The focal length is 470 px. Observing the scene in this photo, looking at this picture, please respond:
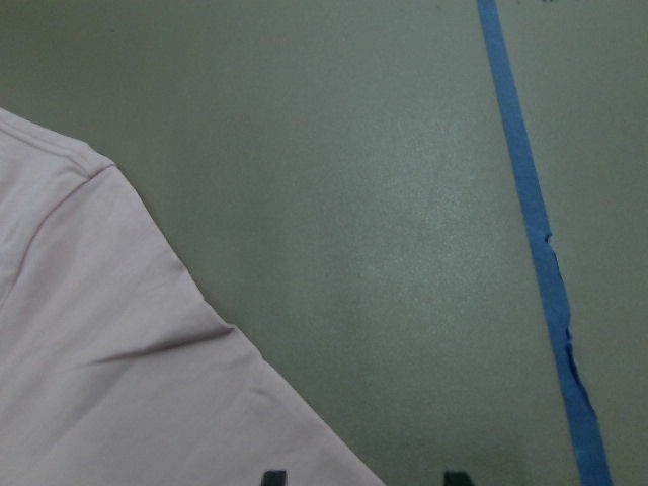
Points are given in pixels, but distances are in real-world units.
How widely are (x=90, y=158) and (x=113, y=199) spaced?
0.030 m

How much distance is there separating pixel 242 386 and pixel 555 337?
0.392 ft

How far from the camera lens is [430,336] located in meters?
0.180

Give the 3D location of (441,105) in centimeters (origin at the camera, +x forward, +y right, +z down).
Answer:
(23.3, 5.8, -6.7)

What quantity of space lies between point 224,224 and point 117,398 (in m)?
0.082

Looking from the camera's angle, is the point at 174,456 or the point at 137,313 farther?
the point at 137,313

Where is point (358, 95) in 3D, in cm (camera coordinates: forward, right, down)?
(24.0, 1.7, -7.5)

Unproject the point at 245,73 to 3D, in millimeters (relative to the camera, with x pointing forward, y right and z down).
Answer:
(252, -43, -91)

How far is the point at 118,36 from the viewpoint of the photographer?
0.273 metres

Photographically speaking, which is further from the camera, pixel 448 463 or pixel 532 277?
pixel 532 277

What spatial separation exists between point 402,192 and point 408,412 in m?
0.094

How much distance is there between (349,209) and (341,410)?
3.36 inches

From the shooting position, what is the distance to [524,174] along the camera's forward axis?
211 mm

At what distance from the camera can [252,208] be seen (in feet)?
0.698

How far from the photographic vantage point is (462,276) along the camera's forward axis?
0.191 m

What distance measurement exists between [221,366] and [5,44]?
0.244 m

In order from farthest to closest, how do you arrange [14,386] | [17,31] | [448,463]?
[17,31] > [14,386] > [448,463]

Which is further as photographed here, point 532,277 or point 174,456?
point 532,277

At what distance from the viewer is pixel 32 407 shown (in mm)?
178

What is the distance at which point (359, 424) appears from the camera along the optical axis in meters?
0.167

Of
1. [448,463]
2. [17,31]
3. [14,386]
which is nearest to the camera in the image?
[448,463]

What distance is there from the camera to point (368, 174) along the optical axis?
0.711 feet

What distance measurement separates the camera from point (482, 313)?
0.183 m
